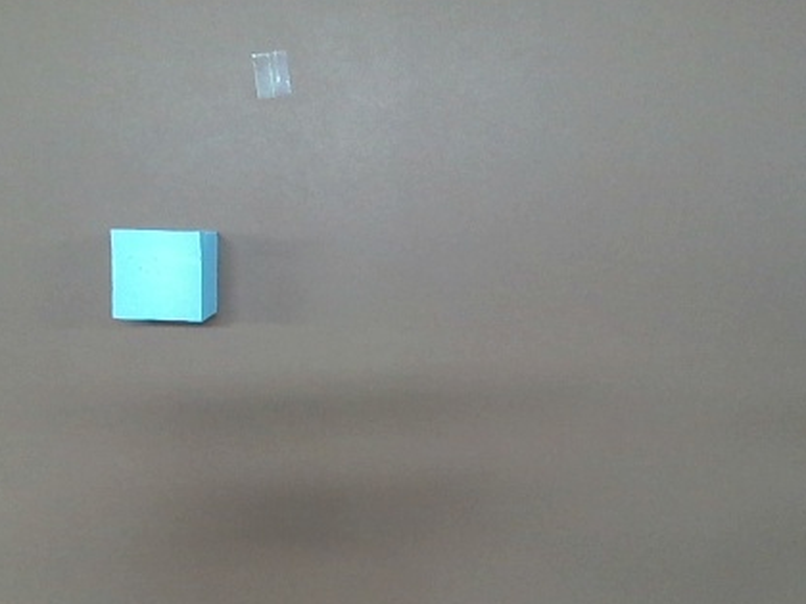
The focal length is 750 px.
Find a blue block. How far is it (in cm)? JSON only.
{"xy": [165, 269], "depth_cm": 50.4}
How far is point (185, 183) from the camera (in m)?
0.540
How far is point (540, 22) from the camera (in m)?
0.508
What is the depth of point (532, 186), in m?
0.534
